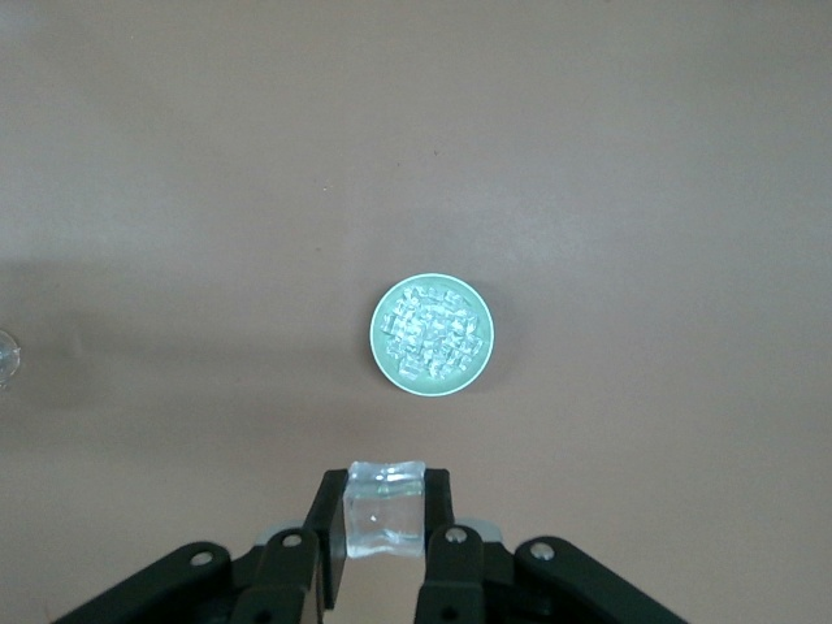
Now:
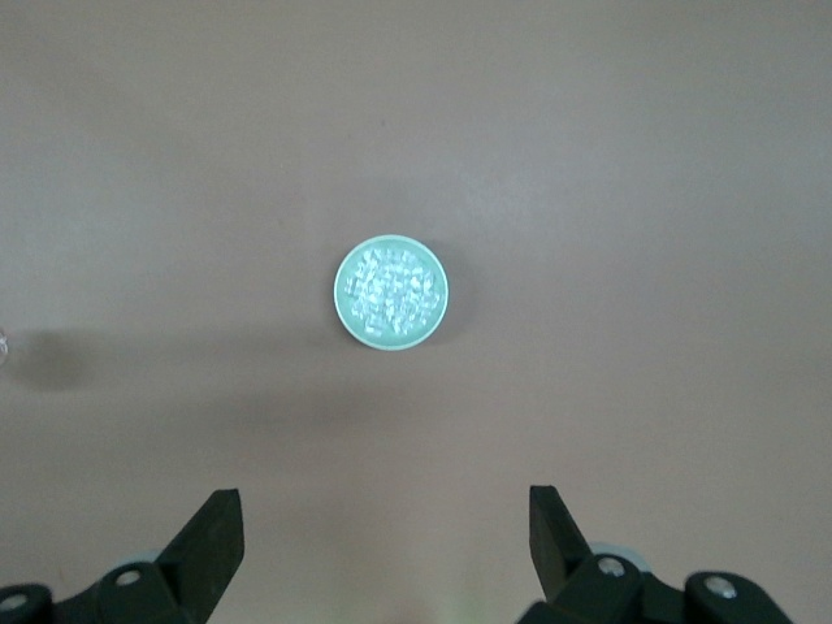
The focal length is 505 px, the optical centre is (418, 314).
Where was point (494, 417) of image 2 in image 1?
[530, 477]
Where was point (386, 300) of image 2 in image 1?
[425, 342]
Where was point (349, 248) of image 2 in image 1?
[389, 284]
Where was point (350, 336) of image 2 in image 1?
[382, 376]
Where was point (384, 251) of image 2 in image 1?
[426, 289]
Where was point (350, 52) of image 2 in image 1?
[407, 79]
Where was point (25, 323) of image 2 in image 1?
[41, 334]
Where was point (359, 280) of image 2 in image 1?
[397, 317]
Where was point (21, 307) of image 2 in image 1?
[39, 318]
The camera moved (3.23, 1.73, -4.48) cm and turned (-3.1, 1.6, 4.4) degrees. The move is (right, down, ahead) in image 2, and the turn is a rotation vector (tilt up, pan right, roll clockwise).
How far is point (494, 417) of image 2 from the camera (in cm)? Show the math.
In image 1: (530, 477)
Lens distortion: small
Without the rotation = (530, 477) rotated by (3.1, -1.6, -4.4) degrees = (525, 438)
Disparity in x = 525 − 494 = 31 px
Pixels from centre = 525 − 418 = 107 px
Depth = (focal length × move right − pixels from centre × move ahead) ÷ disparity = (505 × 3.23 − 107 × (-4.48)) ÷ 31 = (1631.15 − (-479.36)) ÷ 31 = 2110.51 ÷ 31 = 68.1 cm
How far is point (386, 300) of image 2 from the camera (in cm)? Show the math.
In image 1: (425, 342)
Lens distortion: small
Without the rotation = (425, 342) rotated by (3.1, -1.6, -4.4) degrees = (412, 315)
Disparity in x = 412 − 386 = 26 px
Pixels from centre = 412 − 418 = -6 px
Depth = (focal length × move right − pixels from centre × move ahead) ÷ disparity = (505 × 3.23 − (-6) × (-4.48)) ÷ 26 = (1631.15 − 26.88) ÷ 26 = 1604.27 ÷ 26 = 61.7 cm
